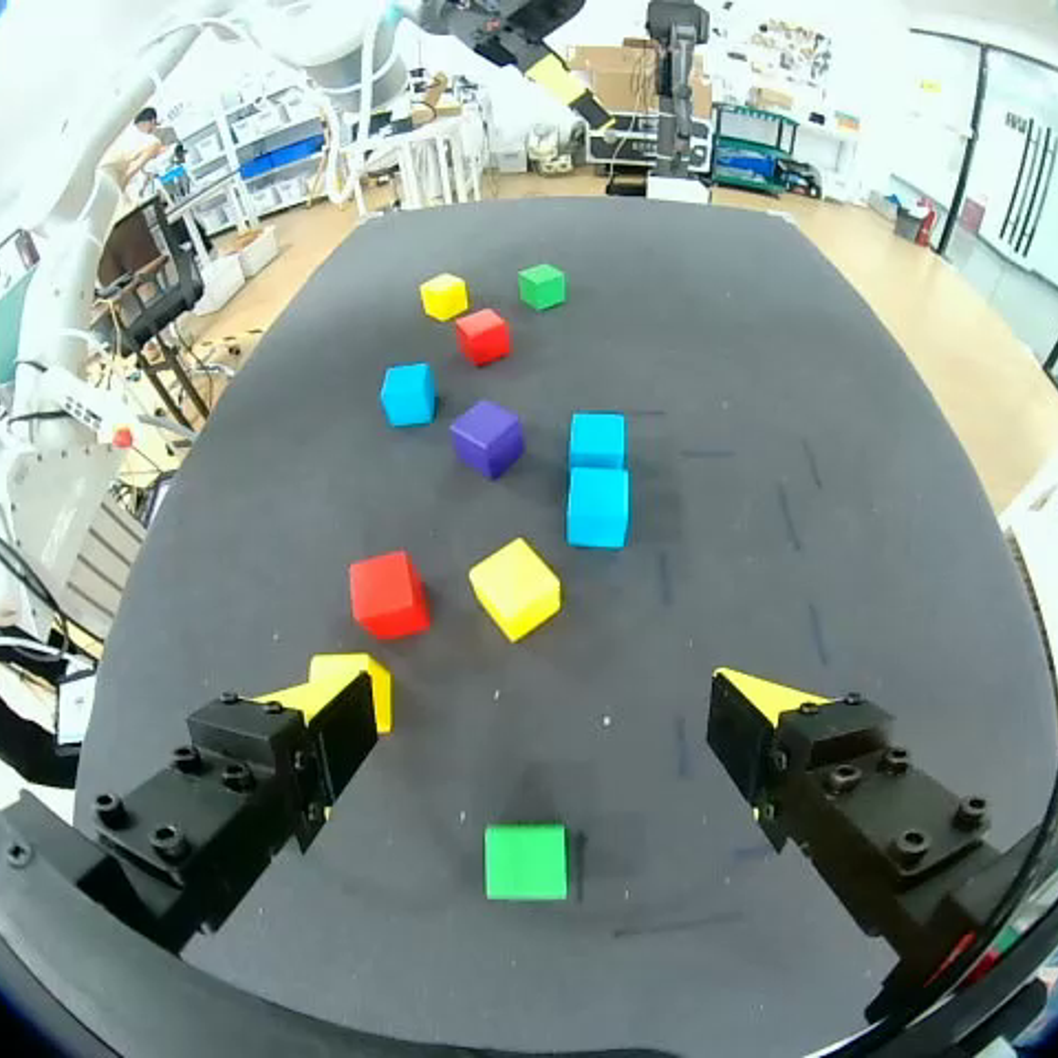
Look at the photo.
Prompt: Which way, up or down in the image, would the purple cube at [488, 435] have to slide to end up at the green cube at [527, 858]?
Response: down

Prompt: In the picture, is the blue cube at [600, 501] further left or further right than the red cube at [384, 585]?
Response: right

Prompt: Okay, so there's the red cube at [384, 585]. Is the green cube at [527, 858] farther from the camera than that, or closer?
Response: closer

Prompt: Relative to the camera, is the green cube at [527, 858] closer or farther than the purple cube at [488, 435]?
Response: closer

Prompt: in terms of distance from the camera, is the blue cube at [600, 501] farther or closer than the green cube at [527, 858]?
Response: farther

Prompt: Tell me whether the green cube at [527, 858] needs to go down or up in the image to reach the red cube at [384, 585].
Response: up

Prompt: Is the yellow cube at [512, 583] down or up from the green cube at [527, 858] as it appears in the image?
Response: up

